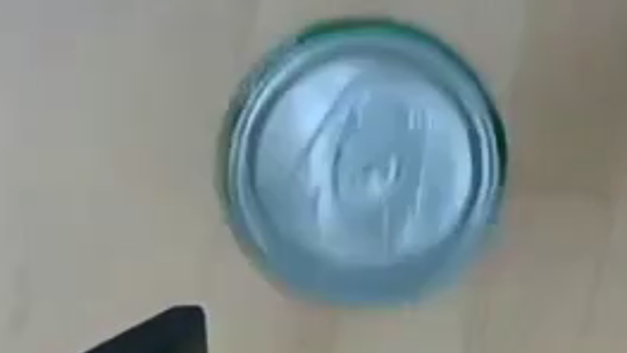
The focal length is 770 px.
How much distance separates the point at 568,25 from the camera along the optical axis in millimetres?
274

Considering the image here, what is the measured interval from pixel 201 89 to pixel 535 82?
0.393 feet

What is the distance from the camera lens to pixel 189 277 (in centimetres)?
28.4

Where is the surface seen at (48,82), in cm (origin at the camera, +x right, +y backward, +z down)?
(-9.1, -27.8, -3.2)

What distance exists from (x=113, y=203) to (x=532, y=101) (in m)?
0.155

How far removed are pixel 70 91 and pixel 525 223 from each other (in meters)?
0.169

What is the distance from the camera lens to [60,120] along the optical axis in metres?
0.280

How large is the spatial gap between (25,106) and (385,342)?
0.153m

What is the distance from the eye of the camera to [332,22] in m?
0.274

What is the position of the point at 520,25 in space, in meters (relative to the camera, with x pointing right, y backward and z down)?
(0.075, -0.274, -0.055)

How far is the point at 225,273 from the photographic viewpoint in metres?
0.284

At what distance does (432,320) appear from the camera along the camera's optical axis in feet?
0.934

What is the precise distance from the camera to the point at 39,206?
0.282 metres

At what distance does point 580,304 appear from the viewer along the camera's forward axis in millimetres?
283

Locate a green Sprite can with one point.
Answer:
(363,160)
